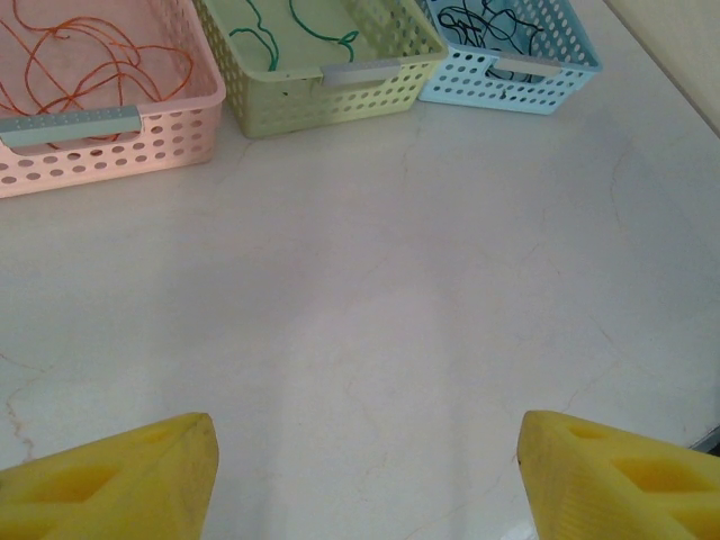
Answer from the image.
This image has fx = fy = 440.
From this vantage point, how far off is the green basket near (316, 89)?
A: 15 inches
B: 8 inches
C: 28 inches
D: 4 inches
A
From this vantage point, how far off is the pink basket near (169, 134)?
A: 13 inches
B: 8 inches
A
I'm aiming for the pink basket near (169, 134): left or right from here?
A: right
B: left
B
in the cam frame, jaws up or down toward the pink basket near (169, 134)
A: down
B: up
B
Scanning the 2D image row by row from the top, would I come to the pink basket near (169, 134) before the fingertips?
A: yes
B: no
A
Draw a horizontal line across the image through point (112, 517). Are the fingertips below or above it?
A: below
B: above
B
